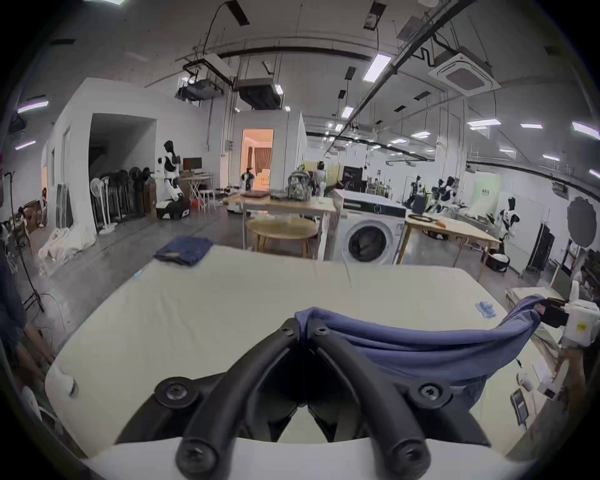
Query: Could you estimate how far the spot at (152,167) is from the camera? A rough figure will do. Say it as you would aloud.
Result: three hundred thirty centimetres
Query: Does the spot at (353,299) fall at a range of less than 30 centimetres from the camera? Yes or no?
Result: no
Query: Does the spot at (228,244) fall at a range of less than 110 centimetres from the camera? Yes or no?
Result: no
Query: Is the spot at (165,221) located more distant from the camera compared to the spot at (274,158)? Yes or no?
Result: no
Query: What's the camera's distance to the spot at (276,195)? A rough figure will do. Say it as you would aloud.
Result: one hundred sixty-one centimetres
Query: Please report the distance between the lens and the spot at (241,130). A rough figure will do. Say it as you would aloud.
Result: five hundred forty-two centimetres
